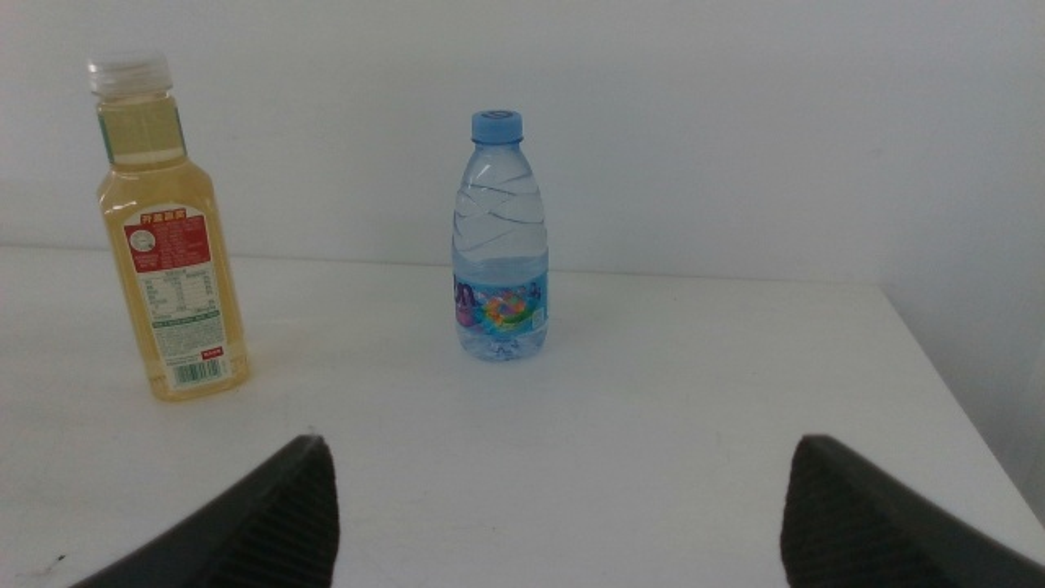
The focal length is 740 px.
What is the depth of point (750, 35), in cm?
54.4
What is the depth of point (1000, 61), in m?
0.531
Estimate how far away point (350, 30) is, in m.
0.581
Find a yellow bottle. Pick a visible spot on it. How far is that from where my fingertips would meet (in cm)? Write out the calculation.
Where the fingertips would meet: pixel (564, 490), depth ≈ 11.9 cm
Yellow bottle: pixel (168, 245), depth ≈ 42.0 cm
Forward = object depth - fingertip depth = 42.0 - 11.9 = 30.1 cm
Right of the fingertips ≈ -20.7 cm
Down from the fingertips ≈ -5.9 cm
Straight-line distance = √(forward² + right² + down²) = √(30.1² + (-20.7)² + (-5.9)²) = 37.0 cm
